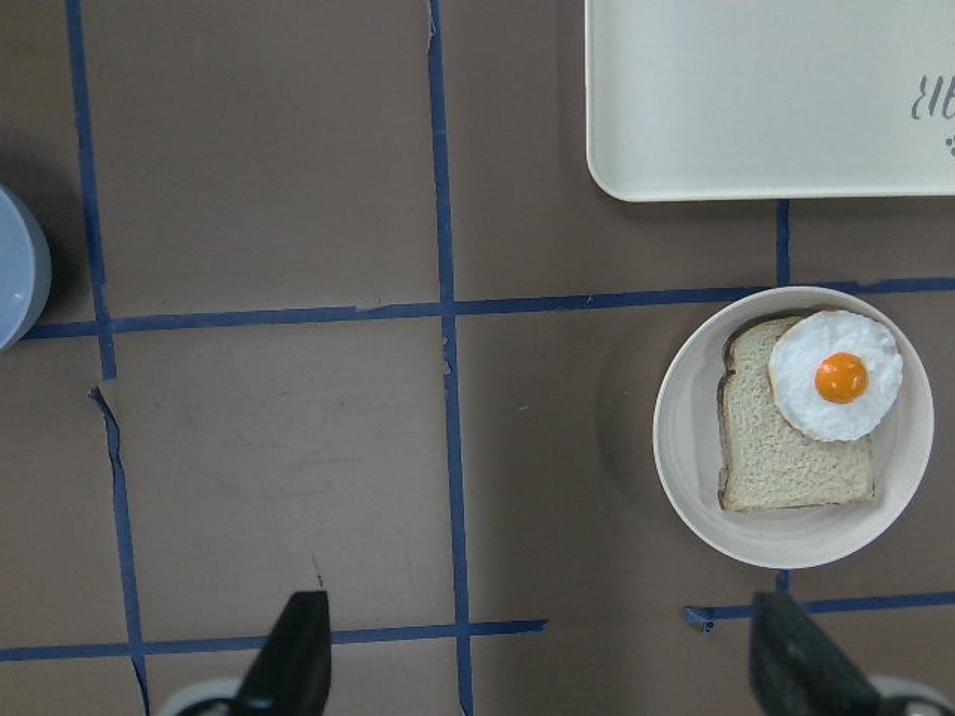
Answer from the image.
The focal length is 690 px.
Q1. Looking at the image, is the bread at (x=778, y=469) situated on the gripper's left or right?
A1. From what I can see, right.

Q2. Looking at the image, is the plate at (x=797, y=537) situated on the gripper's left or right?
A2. From what I can see, right.

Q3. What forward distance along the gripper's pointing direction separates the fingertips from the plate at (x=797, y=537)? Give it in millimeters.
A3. 332 millimeters along the approach axis.

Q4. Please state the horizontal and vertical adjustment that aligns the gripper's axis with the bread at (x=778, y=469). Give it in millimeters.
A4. It's 194 millimeters right and 56 millimeters down in the gripper's frame.

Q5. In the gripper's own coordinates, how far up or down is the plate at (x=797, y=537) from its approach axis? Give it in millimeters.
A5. For the arm to point straight at the plate at (x=797, y=537), its up/down shift in gripper coordinates is 109 millimeters down.

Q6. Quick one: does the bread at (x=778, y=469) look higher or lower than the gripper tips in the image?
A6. The bread at (x=778, y=469) is higher in the image.

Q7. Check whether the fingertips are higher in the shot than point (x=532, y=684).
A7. Yes.

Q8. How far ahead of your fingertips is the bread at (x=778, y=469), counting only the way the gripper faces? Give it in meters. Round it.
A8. The bread at (x=778, y=469) is 0.33 meters ahead.

